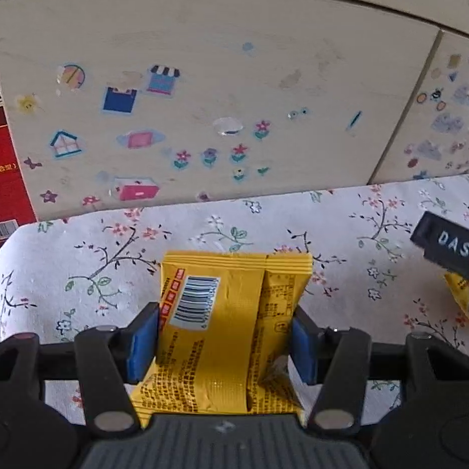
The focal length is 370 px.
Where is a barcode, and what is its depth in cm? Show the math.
Location: (193, 310)
Opposite edges: (179, 297), (213, 306)
Apparent size = √((213 − 179)² + (306 − 297)²) = 35 px
Actual size ≈ 1.3 cm
Distance from the camera = focal length × actual size ÷ apparent size = 370 × 1.3 ÷ 35 = 13.7 cm
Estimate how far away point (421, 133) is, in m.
0.273
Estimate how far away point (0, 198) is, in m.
0.416
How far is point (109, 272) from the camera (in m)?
0.211
